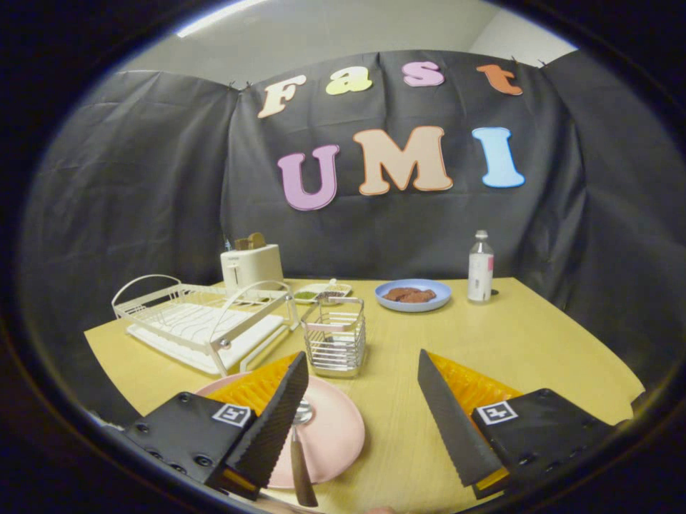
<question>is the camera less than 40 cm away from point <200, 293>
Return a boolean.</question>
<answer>false</answer>
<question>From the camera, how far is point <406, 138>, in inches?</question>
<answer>roughly 29.8 in</answer>
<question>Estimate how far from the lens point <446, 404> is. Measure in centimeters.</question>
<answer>roughly 7.6 cm</answer>
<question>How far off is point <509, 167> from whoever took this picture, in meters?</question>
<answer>roughly 0.624 m</answer>
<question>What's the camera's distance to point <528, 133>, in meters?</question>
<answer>roughly 0.555 m</answer>
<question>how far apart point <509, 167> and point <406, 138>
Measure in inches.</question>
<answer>roughly 15.9 in</answer>
